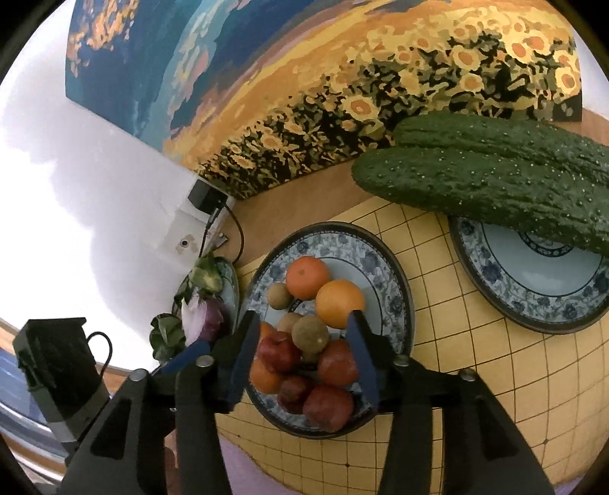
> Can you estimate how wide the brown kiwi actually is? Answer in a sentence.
The width of the brown kiwi is 25 mm.
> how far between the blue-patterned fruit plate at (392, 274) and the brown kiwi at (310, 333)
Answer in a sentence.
The Euclidean distance from the blue-patterned fruit plate to the brown kiwi measures 65 mm.
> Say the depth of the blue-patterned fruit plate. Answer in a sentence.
The blue-patterned fruit plate lies at roughly 144 mm from the camera.
